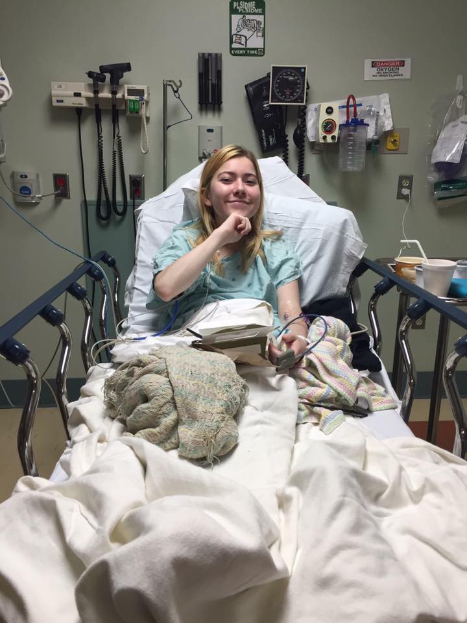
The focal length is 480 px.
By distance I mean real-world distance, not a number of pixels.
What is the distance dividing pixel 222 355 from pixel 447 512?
58 centimetres

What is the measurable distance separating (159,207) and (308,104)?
941 mm

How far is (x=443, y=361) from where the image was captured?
1.80 meters

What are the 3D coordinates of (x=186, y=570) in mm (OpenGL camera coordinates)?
(-60, -332, -618)

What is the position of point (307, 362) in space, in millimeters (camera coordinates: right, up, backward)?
(205, -142, -1339)

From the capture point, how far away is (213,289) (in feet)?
5.64

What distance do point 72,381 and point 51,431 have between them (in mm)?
347

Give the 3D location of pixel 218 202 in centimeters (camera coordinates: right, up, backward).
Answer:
(-5, 40, -175)

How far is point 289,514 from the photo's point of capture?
32.0 inches

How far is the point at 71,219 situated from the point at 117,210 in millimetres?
243

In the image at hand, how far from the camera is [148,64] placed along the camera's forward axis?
2273mm

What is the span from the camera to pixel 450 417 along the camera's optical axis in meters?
2.56

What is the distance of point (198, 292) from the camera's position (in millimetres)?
1729

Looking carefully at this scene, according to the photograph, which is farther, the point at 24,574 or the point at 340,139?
the point at 340,139

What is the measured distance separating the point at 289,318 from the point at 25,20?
6.10 feet

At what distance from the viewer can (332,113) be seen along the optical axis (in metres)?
2.31

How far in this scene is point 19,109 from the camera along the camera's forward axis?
2.29 meters

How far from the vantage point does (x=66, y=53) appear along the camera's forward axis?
88.2 inches

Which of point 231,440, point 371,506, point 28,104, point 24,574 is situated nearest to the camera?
point 24,574

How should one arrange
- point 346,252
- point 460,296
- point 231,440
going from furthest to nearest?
1. point 346,252
2. point 460,296
3. point 231,440

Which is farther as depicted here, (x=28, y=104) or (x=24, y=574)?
(x=28, y=104)

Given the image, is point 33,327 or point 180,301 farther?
point 33,327

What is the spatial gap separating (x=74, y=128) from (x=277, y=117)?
991 millimetres
